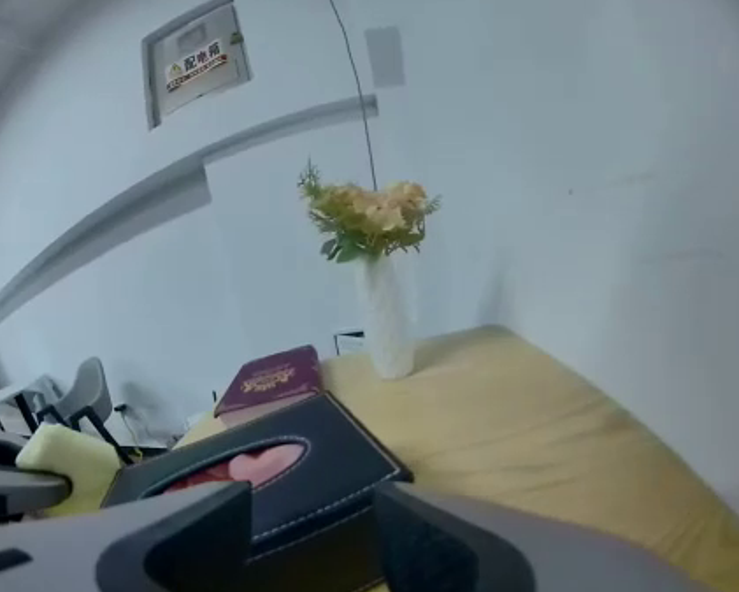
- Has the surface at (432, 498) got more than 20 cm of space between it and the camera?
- No.
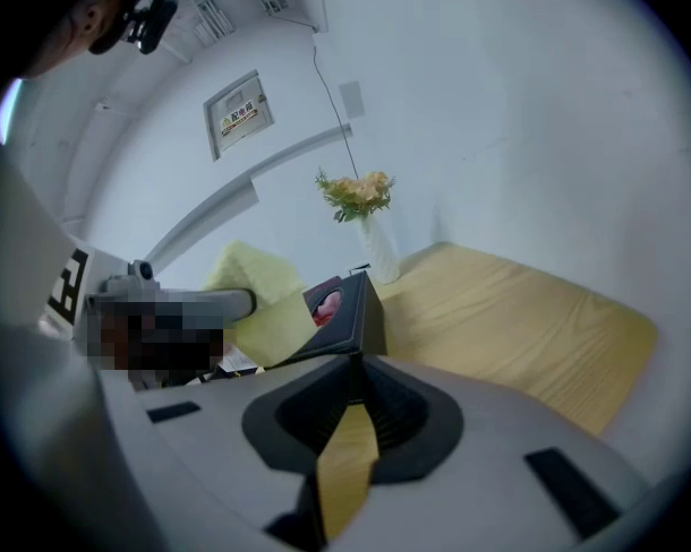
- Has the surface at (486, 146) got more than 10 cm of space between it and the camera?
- Yes.
